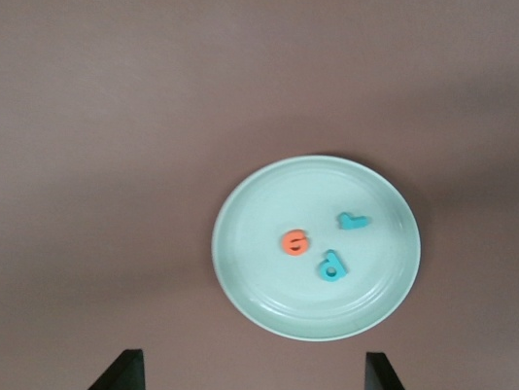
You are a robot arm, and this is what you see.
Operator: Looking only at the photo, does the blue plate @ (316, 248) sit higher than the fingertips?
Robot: Yes.
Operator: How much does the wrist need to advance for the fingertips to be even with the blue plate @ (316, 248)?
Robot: Roughly 0.218 m ahead of the tips.
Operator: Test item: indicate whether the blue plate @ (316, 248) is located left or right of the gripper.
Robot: Going by the photo, right.
